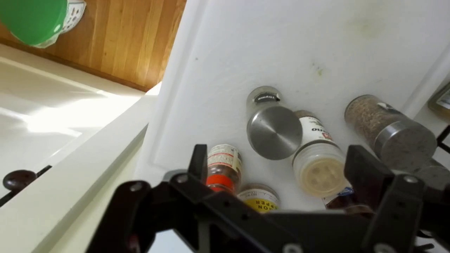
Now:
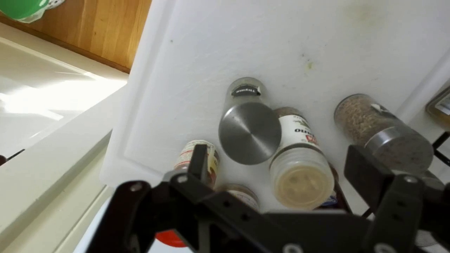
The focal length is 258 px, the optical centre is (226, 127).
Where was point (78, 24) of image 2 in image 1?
[89, 46]
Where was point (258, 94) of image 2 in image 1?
[278, 100]
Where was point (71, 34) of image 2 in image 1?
[82, 56]
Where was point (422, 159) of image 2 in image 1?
[427, 147]
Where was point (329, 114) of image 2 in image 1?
[341, 114]
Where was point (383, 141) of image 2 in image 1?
[391, 134]
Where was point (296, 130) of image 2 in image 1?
[313, 129]
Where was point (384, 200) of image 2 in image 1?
on the gripper
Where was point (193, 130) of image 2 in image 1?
[217, 135]
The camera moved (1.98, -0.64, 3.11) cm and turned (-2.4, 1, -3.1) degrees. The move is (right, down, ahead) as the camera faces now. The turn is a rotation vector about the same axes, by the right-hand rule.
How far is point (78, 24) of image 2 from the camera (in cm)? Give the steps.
Same point in image 1: (89, 46)
Lens distortion: small
With the camera's turn undone = (89, 46) rotated by (2.4, -1, 3.1) degrees = (86, 25)
Disparity in x = 86 - 78 = 8 px, too small to triangulate
Depth: about 119.4 cm
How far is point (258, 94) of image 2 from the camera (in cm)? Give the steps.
Same point in image 1: (278, 100)
Lens distortion: small
With the camera's turn undone = (278, 100) rotated by (2.4, -1, 3.1) degrees = (275, 92)
Disparity in x = 275 - 258 = 17 px
Pixels from centre = 275 - 226 = 49 px
Depth = (focal length * move right - pixels from centre * move ahead) / disparity = (258 * 1.98 - 49 * 3.11) / 17 = (510.84 - 152.39) / 17 = 358.45 / 17 = 21.1 cm
